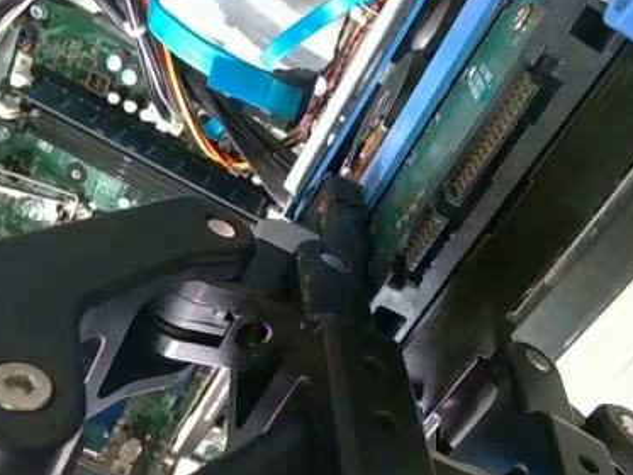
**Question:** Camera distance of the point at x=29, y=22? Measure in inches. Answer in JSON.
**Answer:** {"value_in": 13.5}

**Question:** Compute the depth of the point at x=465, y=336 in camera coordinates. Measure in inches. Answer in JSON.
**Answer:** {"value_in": 5.1}

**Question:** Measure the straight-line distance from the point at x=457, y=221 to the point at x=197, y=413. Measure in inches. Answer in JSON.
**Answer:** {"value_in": 10.5}

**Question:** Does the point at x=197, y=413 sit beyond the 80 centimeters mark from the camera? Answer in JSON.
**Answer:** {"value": false}

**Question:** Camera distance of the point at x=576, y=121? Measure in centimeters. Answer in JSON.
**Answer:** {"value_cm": 11.6}

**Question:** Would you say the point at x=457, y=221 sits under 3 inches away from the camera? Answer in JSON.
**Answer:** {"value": false}

